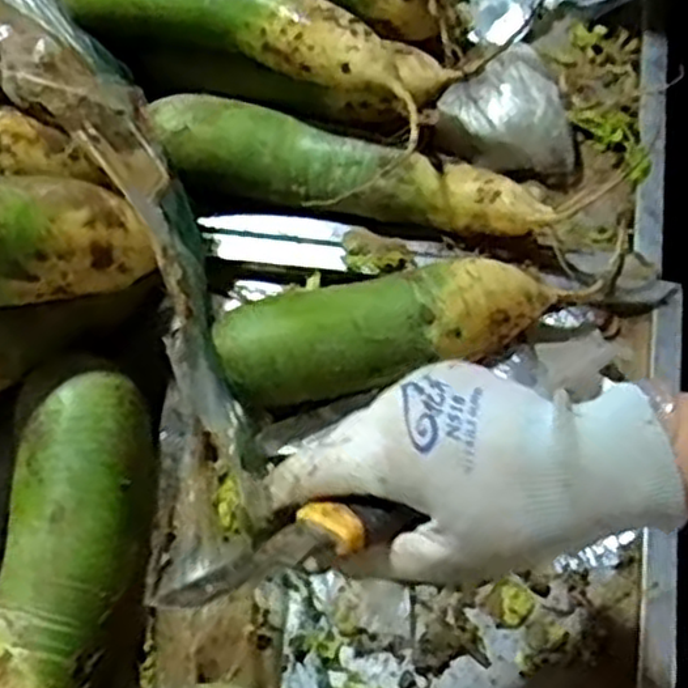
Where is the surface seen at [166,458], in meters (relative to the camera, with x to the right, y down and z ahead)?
(-0.105, 0.068, 0.544)

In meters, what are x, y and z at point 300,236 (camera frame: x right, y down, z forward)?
(-0.031, -0.077, 0.644)

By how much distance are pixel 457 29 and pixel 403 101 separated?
0.130 m

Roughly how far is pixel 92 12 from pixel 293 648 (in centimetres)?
44.4

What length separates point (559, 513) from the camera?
0.317m

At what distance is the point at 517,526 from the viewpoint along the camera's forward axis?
12.49 inches

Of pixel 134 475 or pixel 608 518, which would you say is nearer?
pixel 608 518

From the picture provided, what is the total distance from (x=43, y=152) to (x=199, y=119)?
111mm

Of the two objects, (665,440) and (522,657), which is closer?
(665,440)

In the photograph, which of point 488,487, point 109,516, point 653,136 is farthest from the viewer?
point 653,136

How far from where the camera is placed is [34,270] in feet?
1.587

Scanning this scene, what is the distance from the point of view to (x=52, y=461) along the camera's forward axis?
19.79 inches

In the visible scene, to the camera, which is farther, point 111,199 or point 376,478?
point 111,199

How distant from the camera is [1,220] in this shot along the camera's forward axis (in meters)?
0.468

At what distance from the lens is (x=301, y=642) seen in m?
0.519

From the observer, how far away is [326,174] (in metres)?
0.608

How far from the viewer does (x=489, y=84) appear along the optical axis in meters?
0.651

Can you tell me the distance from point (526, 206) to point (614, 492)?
287 mm

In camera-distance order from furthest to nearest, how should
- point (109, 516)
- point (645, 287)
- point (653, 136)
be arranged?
1. point (653, 136)
2. point (645, 287)
3. point (109, 516)

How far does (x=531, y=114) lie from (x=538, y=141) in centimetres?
1.9

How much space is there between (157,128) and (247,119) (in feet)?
0.199

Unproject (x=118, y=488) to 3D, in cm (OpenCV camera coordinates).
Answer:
(-12.4, 7.9, 50.7)

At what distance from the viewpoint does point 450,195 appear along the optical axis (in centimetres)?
58.9
